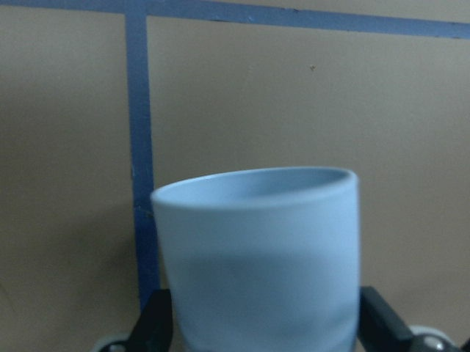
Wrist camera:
Report fingertip-to-cup range. about 5.9 cm
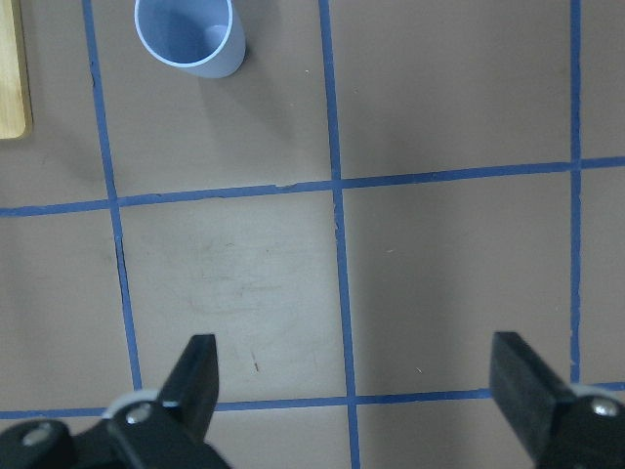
Report fingertip-to-cup range. about 39.9 cm
